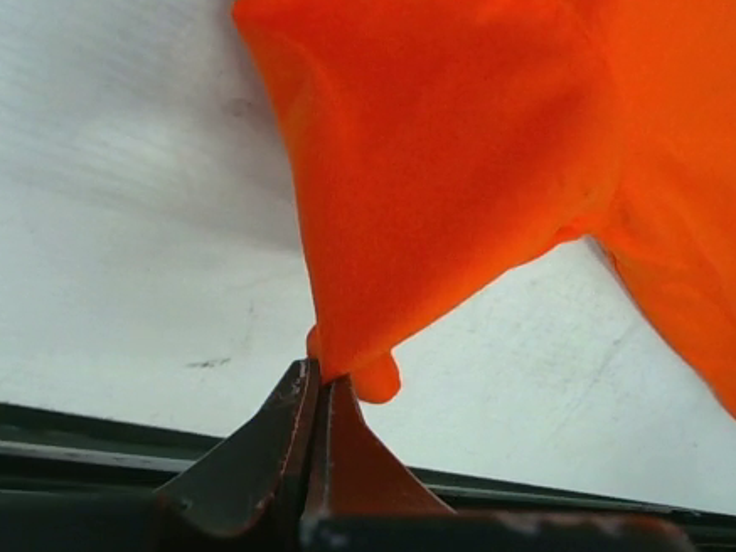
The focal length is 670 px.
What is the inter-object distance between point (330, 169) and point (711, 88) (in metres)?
0.205

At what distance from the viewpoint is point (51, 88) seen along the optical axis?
193mm

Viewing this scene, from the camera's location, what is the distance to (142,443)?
0.903 ft

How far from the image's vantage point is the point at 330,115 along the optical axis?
0.182 metres

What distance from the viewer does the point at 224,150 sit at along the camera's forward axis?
223 mm

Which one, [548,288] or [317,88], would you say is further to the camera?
[548,288]

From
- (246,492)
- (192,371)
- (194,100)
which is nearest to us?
(246,492)

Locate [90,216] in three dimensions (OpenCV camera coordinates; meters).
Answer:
(-0.092, -0.020, 0.217)

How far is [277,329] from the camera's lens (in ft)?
0.889

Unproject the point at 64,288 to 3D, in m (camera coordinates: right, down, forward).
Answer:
(-0.106, 0.004, 0.227)

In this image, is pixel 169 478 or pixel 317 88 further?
pixel 169 478

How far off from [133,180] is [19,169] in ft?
0.113

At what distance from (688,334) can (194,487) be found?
0.359 m

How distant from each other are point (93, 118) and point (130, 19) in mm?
32

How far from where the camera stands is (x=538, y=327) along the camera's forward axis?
33.3cm

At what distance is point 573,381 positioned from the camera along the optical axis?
36.8 centimetres

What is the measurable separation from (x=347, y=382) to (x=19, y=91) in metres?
0.137

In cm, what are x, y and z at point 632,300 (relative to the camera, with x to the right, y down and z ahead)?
(13.8, 1.3, 35.0)

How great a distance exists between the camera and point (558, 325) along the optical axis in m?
0.338

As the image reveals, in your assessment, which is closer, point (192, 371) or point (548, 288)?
point (192, 371)

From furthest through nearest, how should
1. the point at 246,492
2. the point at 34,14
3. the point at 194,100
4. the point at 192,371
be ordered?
the point at 192,371 → the point at 194,100 → the point at 34,14 → the point at 246,492

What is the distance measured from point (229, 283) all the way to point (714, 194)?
23.4cm

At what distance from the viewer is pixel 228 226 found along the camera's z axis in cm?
23.9
